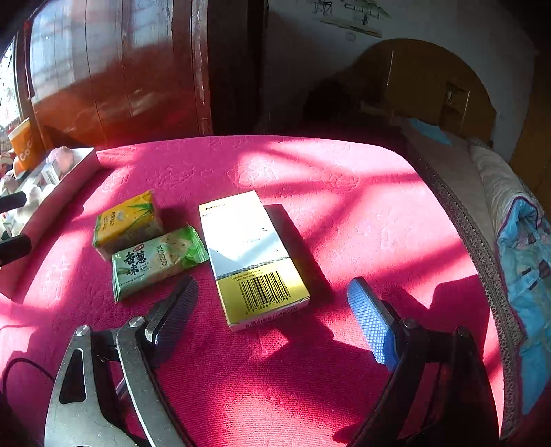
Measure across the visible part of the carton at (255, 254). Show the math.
Real size ≈ 5.5 cm
Opposite edges: (212, 270), (283, 245)
Apparent size = √((283 - 212)² + (270 - 245)²) = 75 px
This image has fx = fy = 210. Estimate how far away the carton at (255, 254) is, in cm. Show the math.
Distance = focal length × real size / apparent size = 210 × 5.5 / 75 = 15.4 cm
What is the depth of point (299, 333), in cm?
13.2
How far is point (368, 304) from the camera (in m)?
0.089
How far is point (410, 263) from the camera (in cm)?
16.6
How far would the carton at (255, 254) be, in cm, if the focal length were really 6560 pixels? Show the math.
Distance = focal length × real size / apparent size = 6560 × 5.5 / 75 = 481.1 cm
